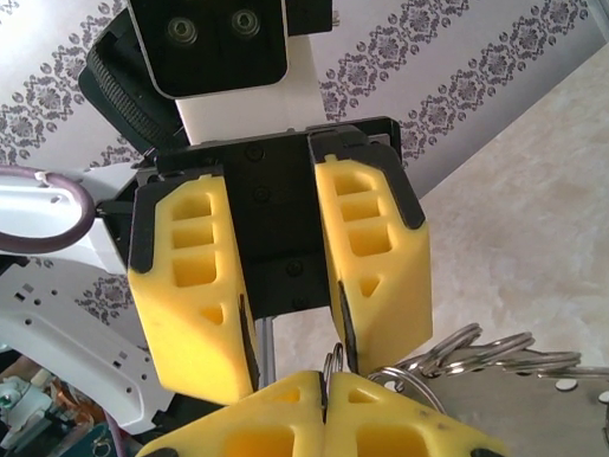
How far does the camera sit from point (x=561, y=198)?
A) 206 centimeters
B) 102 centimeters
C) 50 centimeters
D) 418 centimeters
C) 50 centimeters

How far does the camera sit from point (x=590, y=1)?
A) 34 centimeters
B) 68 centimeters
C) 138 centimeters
B) 68 centimeters

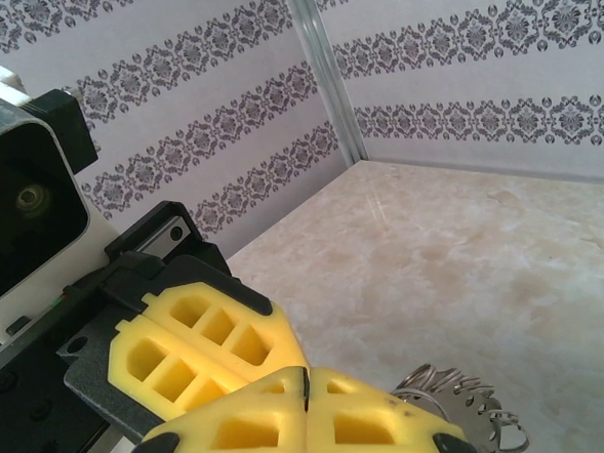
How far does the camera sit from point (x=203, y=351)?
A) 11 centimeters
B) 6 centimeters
A) 11 centimeters

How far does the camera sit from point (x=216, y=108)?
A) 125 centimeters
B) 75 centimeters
B) 75 centimeters

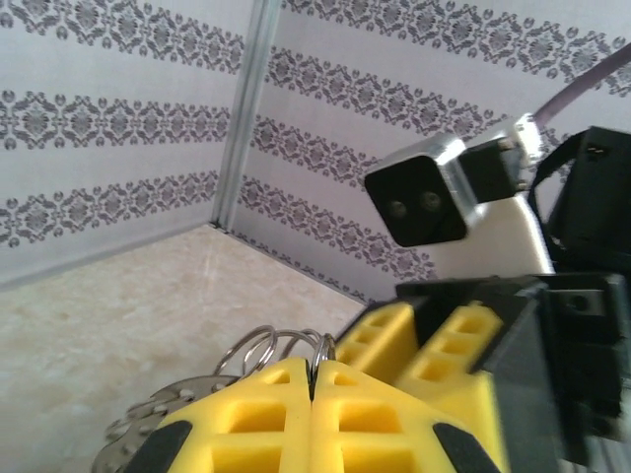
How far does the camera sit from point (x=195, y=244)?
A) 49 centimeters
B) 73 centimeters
B) 73 centimeters

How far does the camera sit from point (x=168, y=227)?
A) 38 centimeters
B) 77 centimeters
B) 77 centimeters

